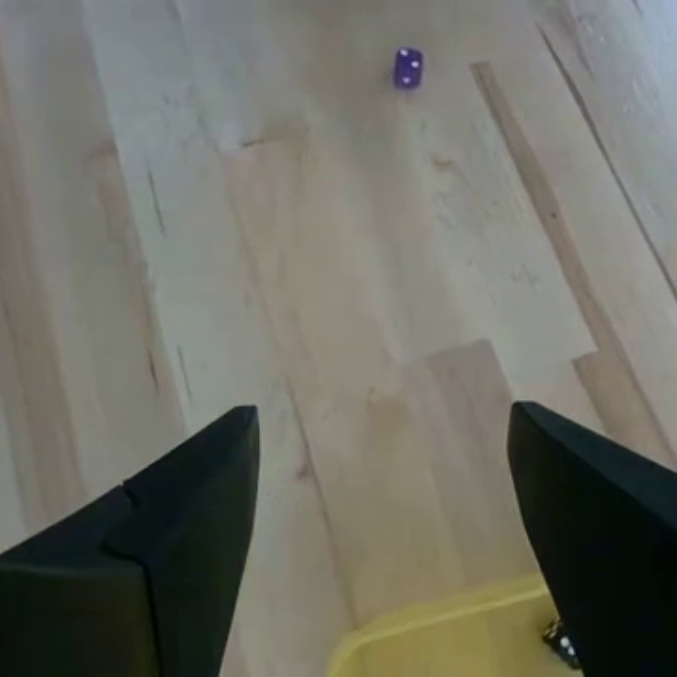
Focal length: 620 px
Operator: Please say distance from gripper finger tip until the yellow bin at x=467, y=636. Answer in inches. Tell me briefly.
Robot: Distance from the fingertips to the yellow bin: 6.3 inches.
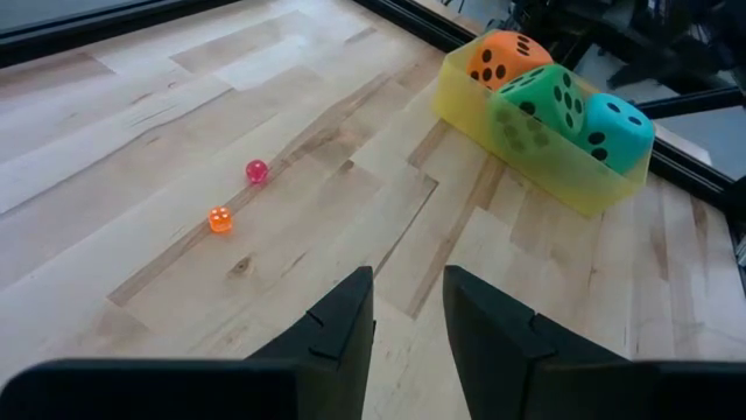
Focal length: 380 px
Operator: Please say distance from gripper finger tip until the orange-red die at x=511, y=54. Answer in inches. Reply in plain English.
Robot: Distance from the fingertips to the orange-red die at x=511, y=54: 17.1 inches.
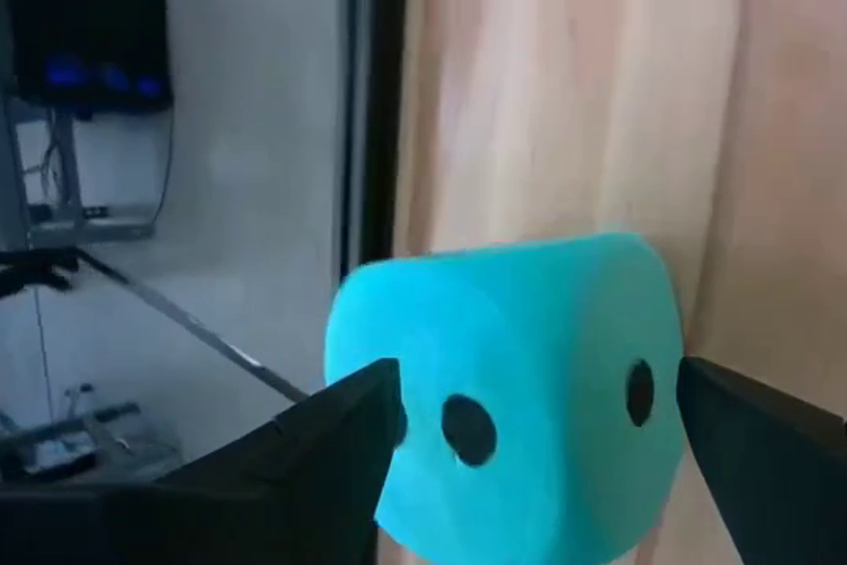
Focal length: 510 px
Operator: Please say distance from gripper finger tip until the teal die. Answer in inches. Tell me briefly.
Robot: Distance from the fingertips to the teal die: 0.4 inches.
